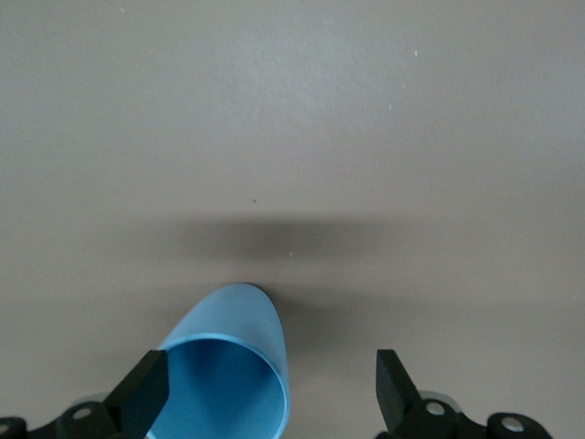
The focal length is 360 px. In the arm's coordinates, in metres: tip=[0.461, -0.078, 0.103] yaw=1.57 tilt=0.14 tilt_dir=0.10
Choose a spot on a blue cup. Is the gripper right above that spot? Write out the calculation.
Blue cup: pixel (229, 367)
Where the gripper would land: (273, 356)
Offset right in the image ≈ -0.036 m
Offset up in the image ≈ -0.058 m
Image right, in the arm's axes = (cos(yaw), sin(yaw)) = (cos(1.57), sin(1.57)) = (0.001, 1.000)
Image up, in the arm's axes = (-sin(yaw), cos(yaw)) = (-1.000, 0.001)
Move = offset right × image right + offset up × image up = -0.036 × (0.001, 1.000) + (-0.058) × (-1.000, 0.001) = (0.058, -0.036) m
Target = tip + move = (0.461, -0.078) + (0.058, -0.036) = (0.519, -0.114) m
Length of the move = √(0.058² + (-0.036)²) = 0.068 m
Lined up (within 0.02 m)? 0.068 ≥ 0.02, so no
